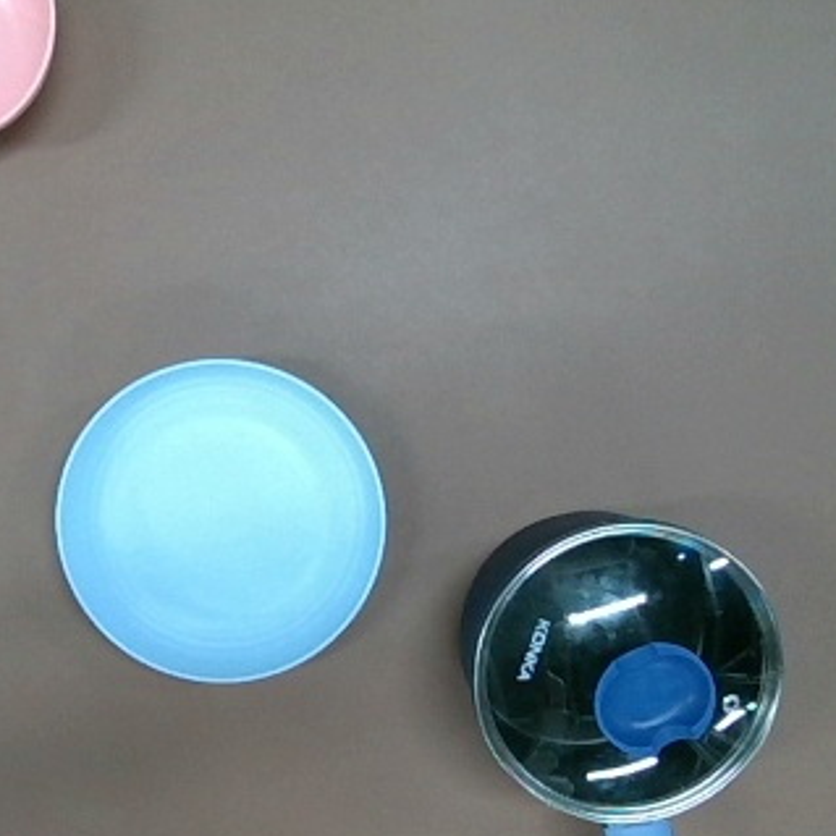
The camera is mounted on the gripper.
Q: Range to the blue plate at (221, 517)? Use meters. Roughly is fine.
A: 0.64m
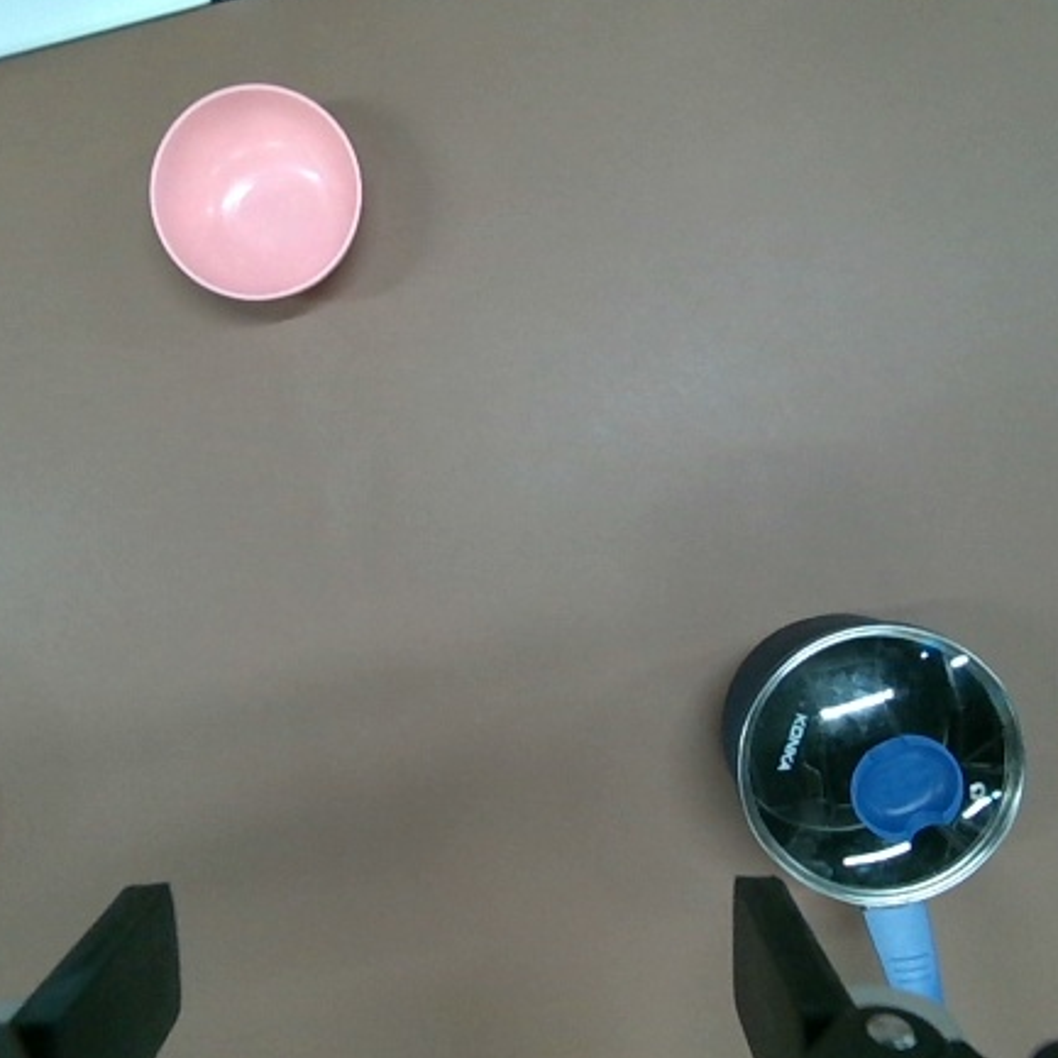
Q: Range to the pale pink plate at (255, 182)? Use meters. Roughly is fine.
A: 0.64m
